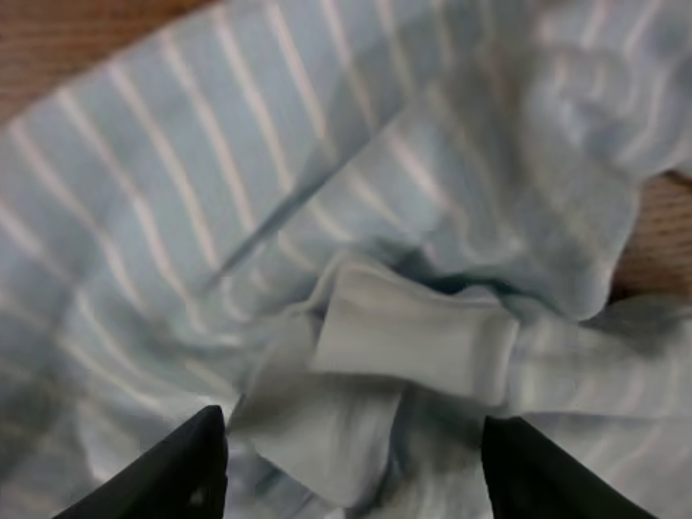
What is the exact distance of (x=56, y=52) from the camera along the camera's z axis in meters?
0.088

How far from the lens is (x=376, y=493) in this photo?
4.00 inches

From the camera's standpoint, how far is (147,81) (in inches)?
3.58

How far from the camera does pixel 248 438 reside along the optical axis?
0.098 meters

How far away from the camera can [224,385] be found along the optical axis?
0.107 metres

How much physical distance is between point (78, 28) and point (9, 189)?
3.4 cm

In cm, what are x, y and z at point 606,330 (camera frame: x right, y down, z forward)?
(5.7, 1.6, 10.0)

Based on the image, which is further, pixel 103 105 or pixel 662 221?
pixel 662 221

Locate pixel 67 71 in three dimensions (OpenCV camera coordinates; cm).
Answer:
(-5.2, -3.5, 8.9)

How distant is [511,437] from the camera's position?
0.258ft

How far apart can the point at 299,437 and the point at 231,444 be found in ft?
0.065

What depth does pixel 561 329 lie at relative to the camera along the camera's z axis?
3.69 inches

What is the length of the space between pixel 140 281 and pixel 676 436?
131 millimetres

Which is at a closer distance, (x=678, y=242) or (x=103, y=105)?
(x=103, y=105)

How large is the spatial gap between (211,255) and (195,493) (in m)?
0.045

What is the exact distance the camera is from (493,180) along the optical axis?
83 mm
